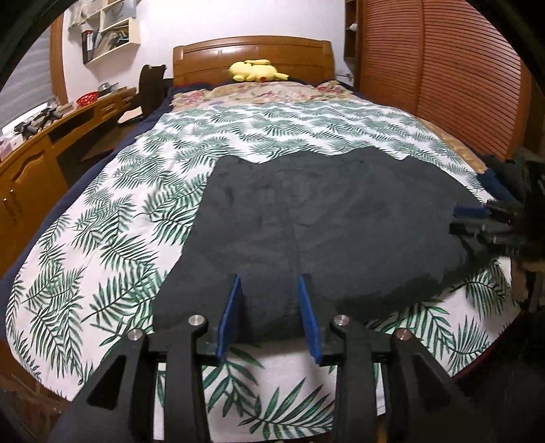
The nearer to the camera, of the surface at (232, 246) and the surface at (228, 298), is the surface at (228, 298).
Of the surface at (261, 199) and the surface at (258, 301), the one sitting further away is the surface at (261, 199).
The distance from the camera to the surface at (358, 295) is 0.141 meters.
